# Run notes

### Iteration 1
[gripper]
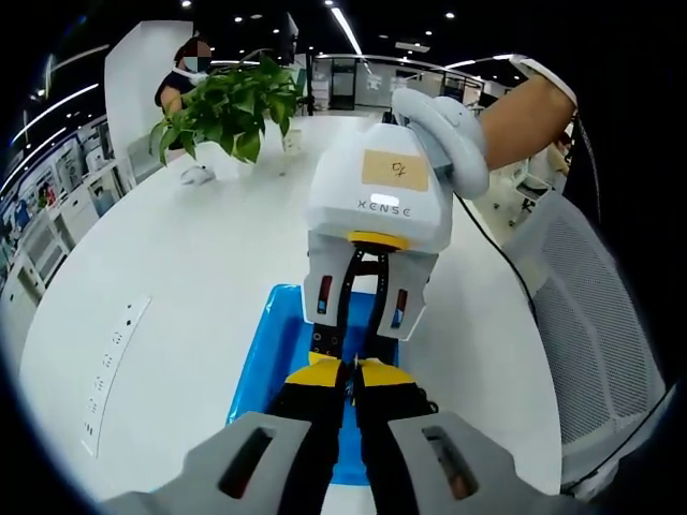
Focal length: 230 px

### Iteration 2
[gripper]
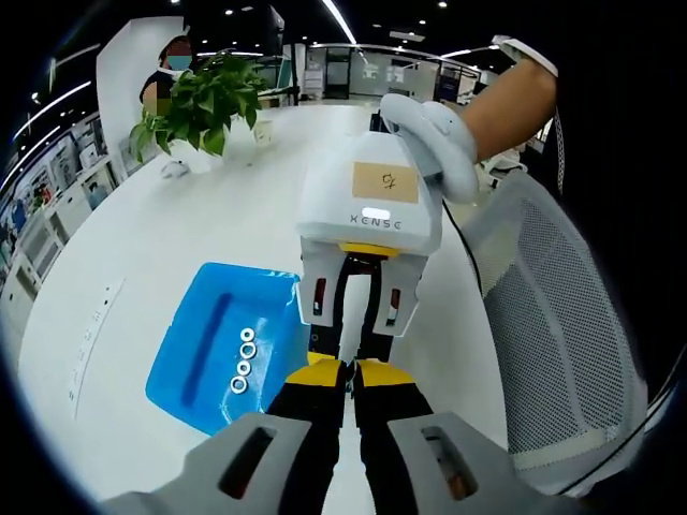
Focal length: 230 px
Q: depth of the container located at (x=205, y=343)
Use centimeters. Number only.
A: 20.4
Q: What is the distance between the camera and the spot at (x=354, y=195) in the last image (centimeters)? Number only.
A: 8.4
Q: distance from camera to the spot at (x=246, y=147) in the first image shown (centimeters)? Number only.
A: 42.0
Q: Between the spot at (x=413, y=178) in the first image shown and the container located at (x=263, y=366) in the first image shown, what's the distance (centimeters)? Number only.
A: 18.8
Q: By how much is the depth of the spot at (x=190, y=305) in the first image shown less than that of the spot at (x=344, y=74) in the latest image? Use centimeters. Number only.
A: 409.7
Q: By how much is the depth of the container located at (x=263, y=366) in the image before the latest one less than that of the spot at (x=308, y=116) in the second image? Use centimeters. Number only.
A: 86.2
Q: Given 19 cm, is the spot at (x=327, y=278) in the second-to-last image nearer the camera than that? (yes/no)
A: yes
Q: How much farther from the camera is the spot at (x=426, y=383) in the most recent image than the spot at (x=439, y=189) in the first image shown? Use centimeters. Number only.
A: 11.4
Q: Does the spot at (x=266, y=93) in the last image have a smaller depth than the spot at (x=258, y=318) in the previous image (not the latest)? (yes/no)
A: no
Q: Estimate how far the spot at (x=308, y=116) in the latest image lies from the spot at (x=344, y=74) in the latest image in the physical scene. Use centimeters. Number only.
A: 511.5
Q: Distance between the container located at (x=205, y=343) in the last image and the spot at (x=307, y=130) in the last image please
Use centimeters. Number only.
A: 85.5
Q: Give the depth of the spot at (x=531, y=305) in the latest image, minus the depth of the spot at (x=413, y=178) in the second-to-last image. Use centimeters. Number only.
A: 15.5
